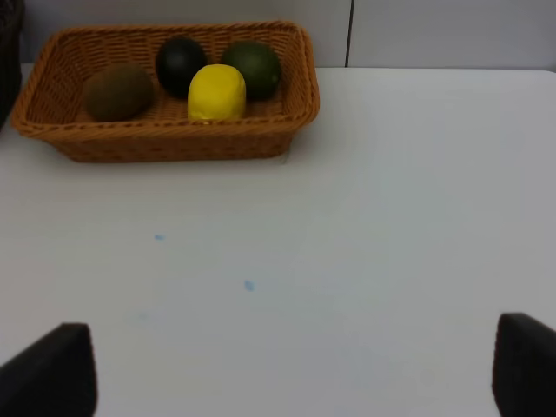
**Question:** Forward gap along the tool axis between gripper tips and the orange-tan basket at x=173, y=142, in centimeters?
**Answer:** 39.4

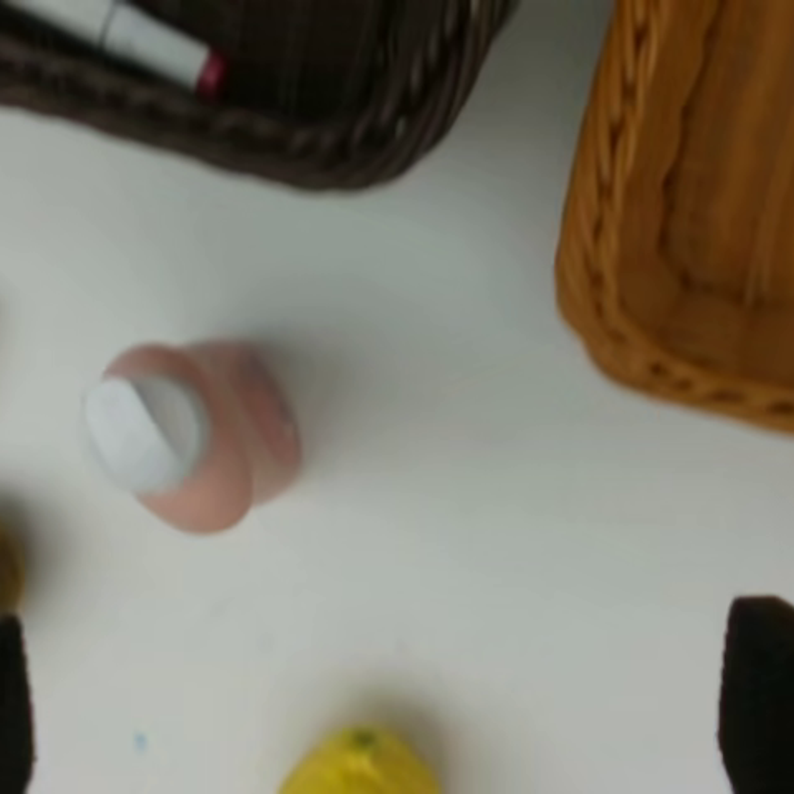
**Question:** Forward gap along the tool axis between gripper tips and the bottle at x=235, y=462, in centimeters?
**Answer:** 12.8

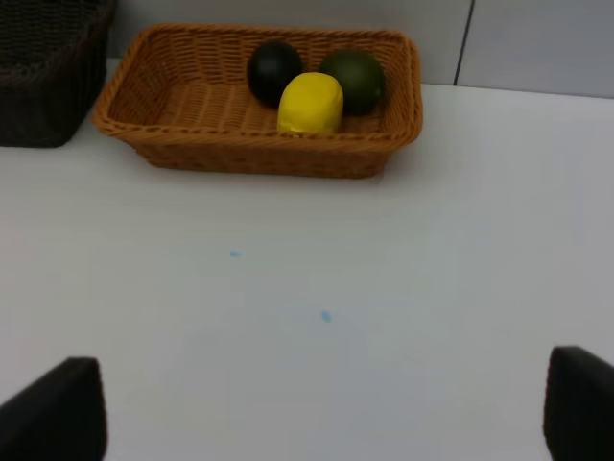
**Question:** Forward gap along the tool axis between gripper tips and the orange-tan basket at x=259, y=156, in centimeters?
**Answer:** 40.6

